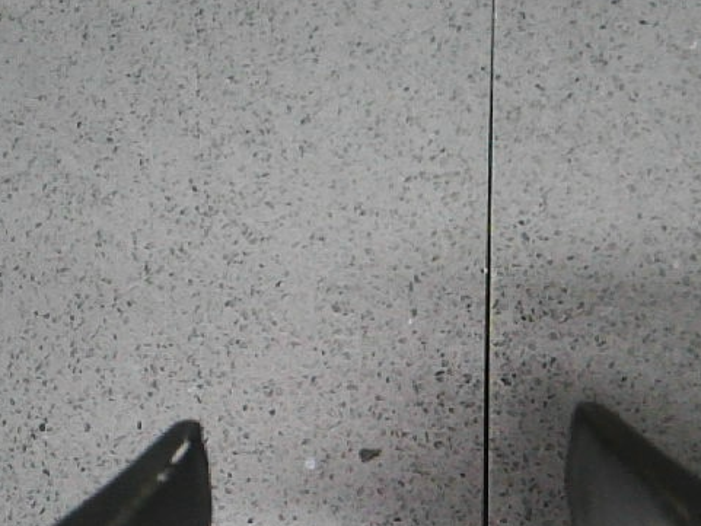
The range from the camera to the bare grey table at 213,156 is 30 cm.
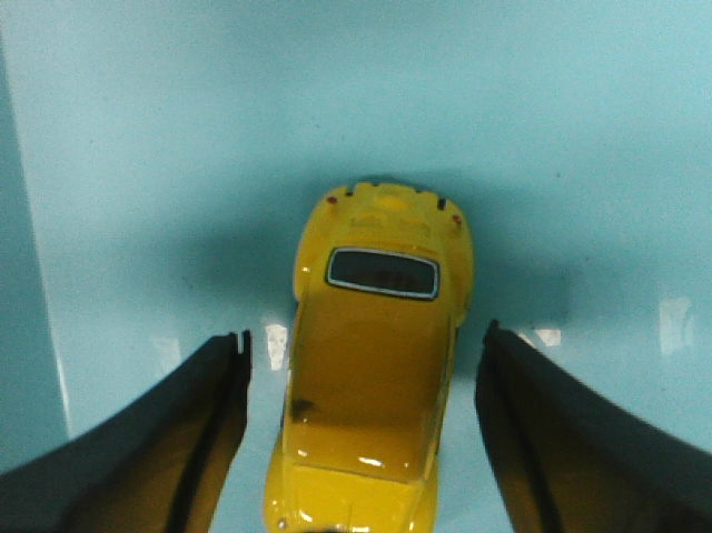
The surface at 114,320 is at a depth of 17 cm.
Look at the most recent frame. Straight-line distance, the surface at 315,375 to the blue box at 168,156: 8 cm.
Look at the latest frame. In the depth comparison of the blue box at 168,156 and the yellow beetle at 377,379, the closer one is the yellow beetle.
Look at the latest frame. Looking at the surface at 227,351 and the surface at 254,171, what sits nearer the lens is the surface at 227,351.
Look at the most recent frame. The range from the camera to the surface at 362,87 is 16 cm.
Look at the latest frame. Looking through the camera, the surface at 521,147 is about 15 cm away.
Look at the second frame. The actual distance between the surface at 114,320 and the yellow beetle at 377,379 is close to 9 cm.
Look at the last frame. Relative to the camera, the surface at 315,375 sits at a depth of 12 cm.
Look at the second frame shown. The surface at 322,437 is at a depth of 12 cm.
